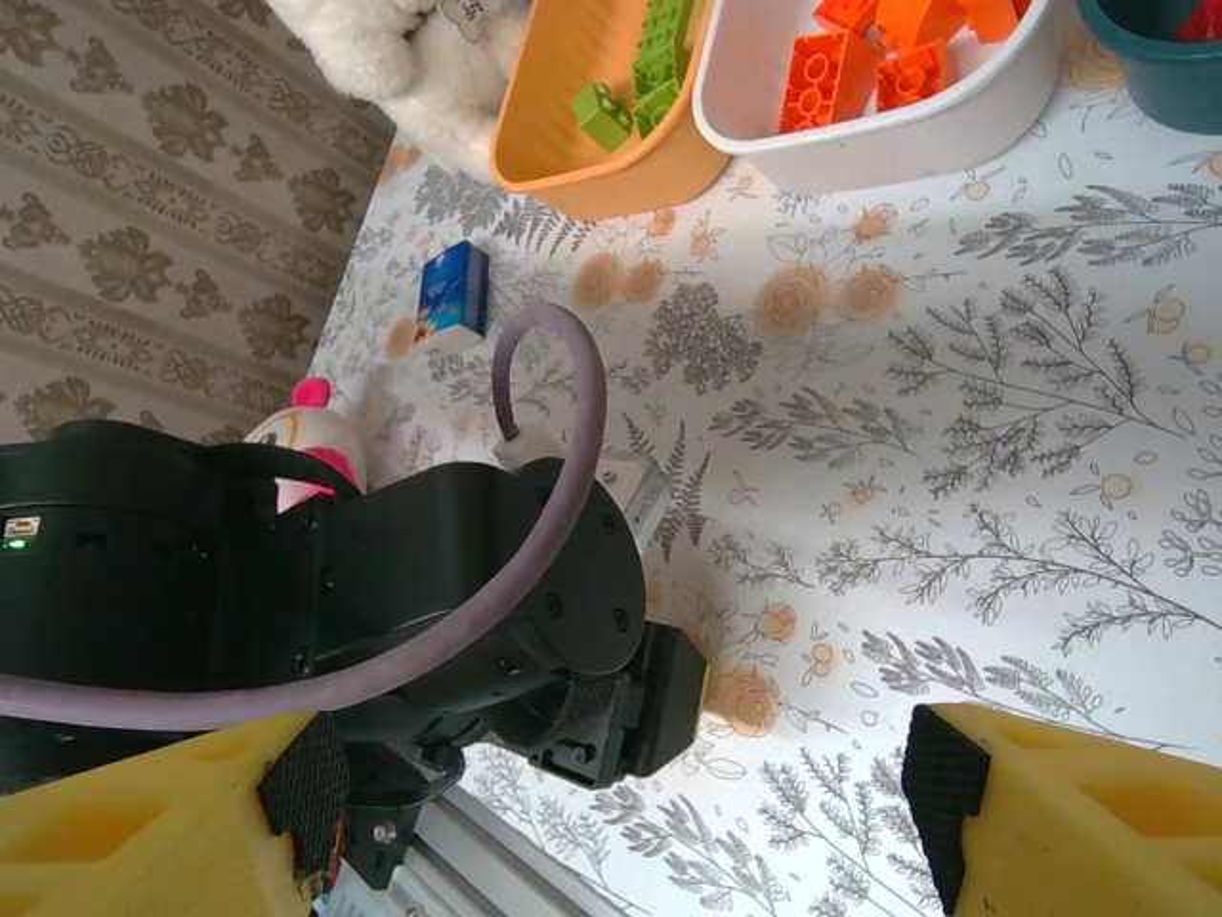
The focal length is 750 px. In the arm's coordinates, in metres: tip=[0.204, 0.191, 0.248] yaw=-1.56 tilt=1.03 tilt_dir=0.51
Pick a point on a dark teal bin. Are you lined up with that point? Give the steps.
Dark teal bin: at (1173, 75)
Where the gripper would land, going straight down: (1041, 758)
Offset right in the picture ≈ 0.099 m
Offset up in the picture ≈ 0.208 m
Picture right, in the arm's axes = (cos(yaw), sin(yaw)) = (cos(-1.56), sin(-1.56)) = (0.011, -1.000)
Picture up, in the arm's axes = (-sin(yaw), cos(yaw)) = (1.000, 0.011)
Move = offset right × picture right + offset up × picture up = 0.099 × (0.011, -1.000) + 0.208 × (1.000, 0.011) = (0.209, -0.097) m
Goal = tip + move = (0.204, 0.191) + (0.209, -0.097) = (0.413, 0.094) m
Distance to move = √(0.209² + (-0.097)²) = 0.230 m
Lined up (within 0.02 m)? 0.230 ≥ 0.02, so no
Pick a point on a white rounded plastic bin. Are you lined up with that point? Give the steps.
White rounded plastic bin: at (969, 123)
Where the gripper would land, going straight down: (1041, 758)
Offset right in the picture ≈ 0.038 m (measured parallel to the ground, though from here the point appears left of the landing spot)
Offset up in the picture ≈ 0.238 m
Picture right, in the arm's axes = (cos(yaw), sin(yaw)) = (cos(-1.56), sin(-1.56)) = (0.011, -1.000)
Picture up, in the arm's axes = (-sin(yaw), cos(yaw)) = (1.000, 0.011)
Move = offset right × picture right + offset up × picture up = 0.038 × (0.011, -1.000) + 0.238 × (1.000, 0.011) = (0.238, -0.035) m
Goal = tip + move = (0.204, 0.191) + (0.238, -0.035) = (0.442, 0.156) m
Distance to move = √(0.238² + (-0.035)²) = 0.241 m
Lined up (within 0.02 m)? 0.241 ≥ 0.02, so no
